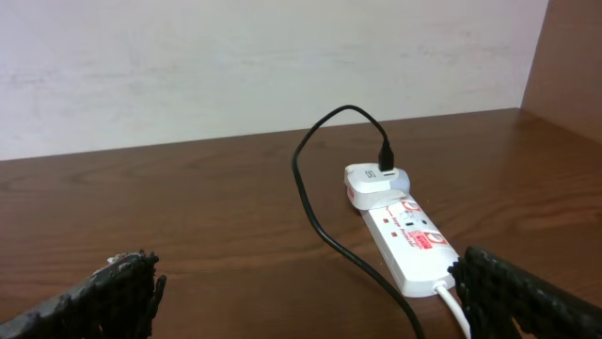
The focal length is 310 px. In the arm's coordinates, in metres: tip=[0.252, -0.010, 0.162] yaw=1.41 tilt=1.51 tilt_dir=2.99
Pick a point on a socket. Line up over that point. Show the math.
Socket: at (408, 239)
Spot straight below the gripper: below the picture
Gap right in the picture ~ 0.101 m
Gap up in the picture ~ 0.174 m
Picture right, in the arm's axes = (cos(yaw), sin(yaw)) = (cos(1.41), sin(1.41)) = (0.160, 0.987)
Picture up, in the arm's axes = (-sin(yaw), cos(yaw)) = (-0.987, 0.160)
Move = gap right * picture right + gap up * picture up = 0.101 * (0.160, 0.987) + 0.174 * (-0.987, 0.160) = (-0.156, 0.128) m
Goal = tip + move = (0.252, -0.010) + (-0.156, 0.128) = (0.096, 0.118) m
Distance to move = sqrt((-0.156)**2 + 0.128**2) = 0.202 m
Already lined up (within 0.02 m)? 0.202 >= 0.02, so no
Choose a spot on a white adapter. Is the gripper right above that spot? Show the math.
White adapter: at (373, 182)
Spot straight below the gripper: below the picture
Gap right in the picture ~ 0.077 m
Gap up in the picture ~ 0.236 m
Picture right, in the arm's axes = (cos(yaw), sin(yaw)) = (cos(1.41), sin(1.41)) = (0.160, 0.987)
Picture up, in the arm's axes = (-sin(yaw), cos(yaw)) = (-0.987, 0.160)
Move = gap right * picture right + gap up * picture up = 0.077 * (0.160, 0.987) + 0.236 * (-0.987, 0.160) = (-0.221, 0.114) m
Goal = tip + move = (0.252, -0.010) + (-0.221, 0.114) = (0.031, 0.104) m
Distance to move = sqrt((-0.221)**2 + 0.114**2) = 0.249 m
Lined up (within 0.02 m)? 0.249 >= 0.02, so no
